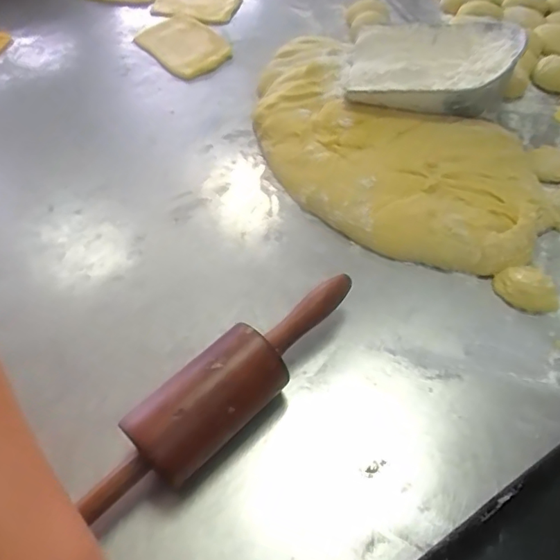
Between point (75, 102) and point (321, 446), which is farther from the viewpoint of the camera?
point (75, 102)

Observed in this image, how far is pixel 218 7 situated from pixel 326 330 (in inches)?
23.98

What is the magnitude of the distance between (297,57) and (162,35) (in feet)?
0.832

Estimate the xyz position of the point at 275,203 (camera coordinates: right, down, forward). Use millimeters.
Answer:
(-5, -83, 558)

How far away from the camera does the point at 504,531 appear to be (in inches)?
14.03

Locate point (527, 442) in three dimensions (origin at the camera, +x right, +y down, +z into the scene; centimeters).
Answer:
(18.4, 12.0, 38.3)

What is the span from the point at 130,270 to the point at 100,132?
263 millimetres

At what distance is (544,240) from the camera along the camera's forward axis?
503 mm

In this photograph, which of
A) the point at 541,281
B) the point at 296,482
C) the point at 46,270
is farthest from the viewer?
the point at 46,270

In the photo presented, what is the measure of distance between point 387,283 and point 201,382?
8.24 inches

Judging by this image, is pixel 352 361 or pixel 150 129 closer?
pixel 352 361

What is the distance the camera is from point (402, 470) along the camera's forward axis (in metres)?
0.377

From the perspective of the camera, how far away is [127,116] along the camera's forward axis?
67.6cm

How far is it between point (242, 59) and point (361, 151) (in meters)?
0.311

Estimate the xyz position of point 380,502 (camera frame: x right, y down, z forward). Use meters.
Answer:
(0.072, 0.159, 0.369)

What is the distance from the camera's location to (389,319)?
449 millimetres

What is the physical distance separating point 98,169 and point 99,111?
0.114 meters

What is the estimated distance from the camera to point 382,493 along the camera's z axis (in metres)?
0.372

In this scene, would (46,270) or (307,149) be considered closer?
(46,270)

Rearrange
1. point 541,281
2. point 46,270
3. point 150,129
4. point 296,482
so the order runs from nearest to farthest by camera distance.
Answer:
point 296,482 → point 541,281 → point 46,270 → point 150,129

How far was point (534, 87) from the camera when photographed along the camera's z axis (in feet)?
2.199

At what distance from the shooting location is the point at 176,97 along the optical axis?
26.67 inches

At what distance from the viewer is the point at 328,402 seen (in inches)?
16.04
